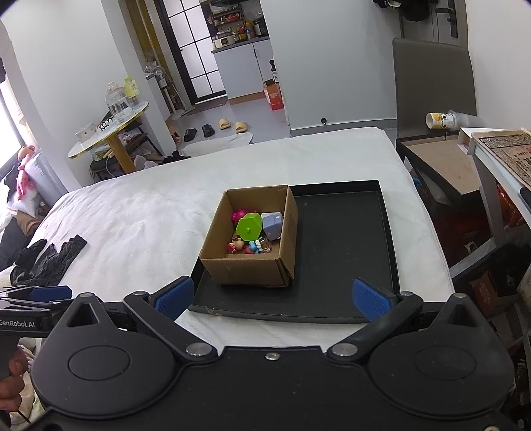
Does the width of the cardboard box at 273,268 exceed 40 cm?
no
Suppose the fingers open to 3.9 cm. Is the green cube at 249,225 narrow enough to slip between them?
no
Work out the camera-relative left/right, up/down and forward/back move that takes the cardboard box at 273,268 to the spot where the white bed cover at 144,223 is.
41.2 cm to the left, 6.7 cm up, 31.7 cm forward
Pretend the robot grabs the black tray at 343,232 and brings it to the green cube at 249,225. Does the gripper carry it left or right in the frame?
left
